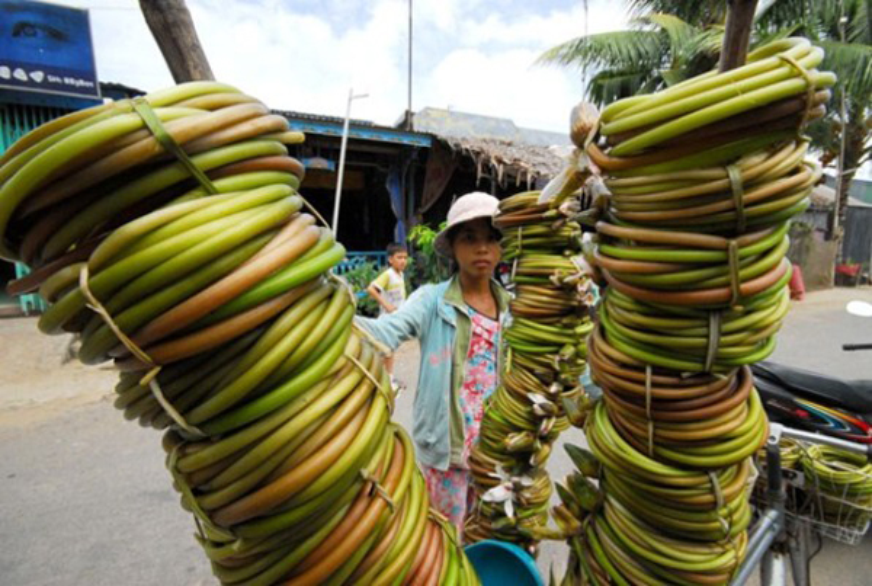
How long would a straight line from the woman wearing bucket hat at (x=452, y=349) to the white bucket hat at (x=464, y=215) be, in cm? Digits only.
41.3
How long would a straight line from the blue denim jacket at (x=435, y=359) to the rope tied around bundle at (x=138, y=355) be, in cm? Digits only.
115.7
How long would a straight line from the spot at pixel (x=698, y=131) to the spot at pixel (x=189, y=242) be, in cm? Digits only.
57.9
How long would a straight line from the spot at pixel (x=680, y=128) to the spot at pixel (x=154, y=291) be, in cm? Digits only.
60.4
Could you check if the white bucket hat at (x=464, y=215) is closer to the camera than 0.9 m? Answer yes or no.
no
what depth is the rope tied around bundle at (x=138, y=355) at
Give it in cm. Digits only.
55.4
